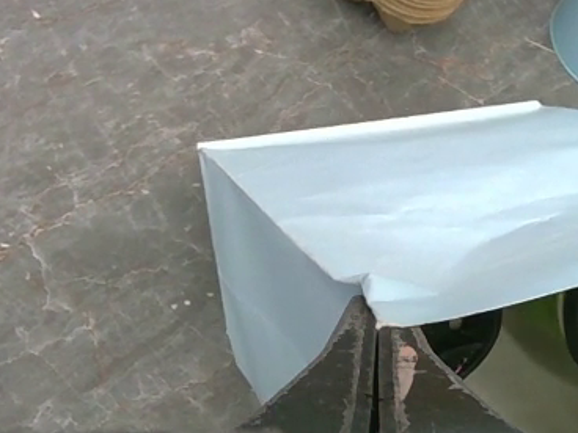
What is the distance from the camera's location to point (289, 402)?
0.090 meters

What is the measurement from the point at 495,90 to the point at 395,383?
43.5 centimetres

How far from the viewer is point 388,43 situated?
490 mm

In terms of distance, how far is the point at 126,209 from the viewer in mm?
414

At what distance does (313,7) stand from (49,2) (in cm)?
17.2

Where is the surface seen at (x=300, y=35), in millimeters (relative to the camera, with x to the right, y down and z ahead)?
(10, -126, 479)

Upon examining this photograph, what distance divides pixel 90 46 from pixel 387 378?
1.311 ft

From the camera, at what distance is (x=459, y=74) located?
490mm

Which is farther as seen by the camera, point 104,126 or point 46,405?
point 104,126

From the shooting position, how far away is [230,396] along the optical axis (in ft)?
1.260

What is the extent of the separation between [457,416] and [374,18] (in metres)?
0.450

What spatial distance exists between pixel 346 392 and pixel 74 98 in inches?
14.99

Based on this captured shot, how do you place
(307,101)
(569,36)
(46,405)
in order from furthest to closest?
(569,36), (307,101), (46,405)

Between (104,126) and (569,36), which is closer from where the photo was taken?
(104,126)

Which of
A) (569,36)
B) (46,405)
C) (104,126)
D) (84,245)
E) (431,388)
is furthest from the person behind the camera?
(569,36)

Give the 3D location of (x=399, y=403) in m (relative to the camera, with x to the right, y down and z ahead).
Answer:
(0.015, 0.024, 0.087)

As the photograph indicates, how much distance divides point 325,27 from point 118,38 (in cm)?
13.9

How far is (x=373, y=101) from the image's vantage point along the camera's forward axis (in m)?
0.469

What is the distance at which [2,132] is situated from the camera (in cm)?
42.0

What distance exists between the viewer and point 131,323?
15.42 inches

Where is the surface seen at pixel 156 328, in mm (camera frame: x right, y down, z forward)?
(-72, 63, 392)

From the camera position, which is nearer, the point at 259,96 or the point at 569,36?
the point at 259,96

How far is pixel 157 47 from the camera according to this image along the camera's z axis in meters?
0.457
